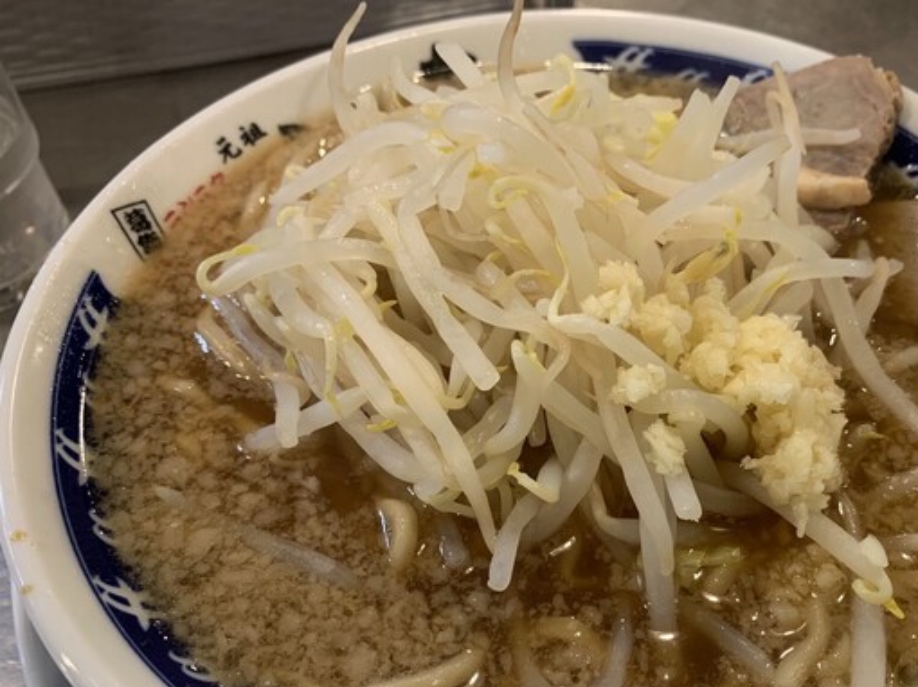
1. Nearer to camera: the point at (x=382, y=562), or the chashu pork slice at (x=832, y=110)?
The point at (x=382, y=562).
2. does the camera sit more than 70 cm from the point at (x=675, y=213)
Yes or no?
No.
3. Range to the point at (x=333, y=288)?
30.0 cm.
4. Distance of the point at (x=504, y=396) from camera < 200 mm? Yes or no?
No.
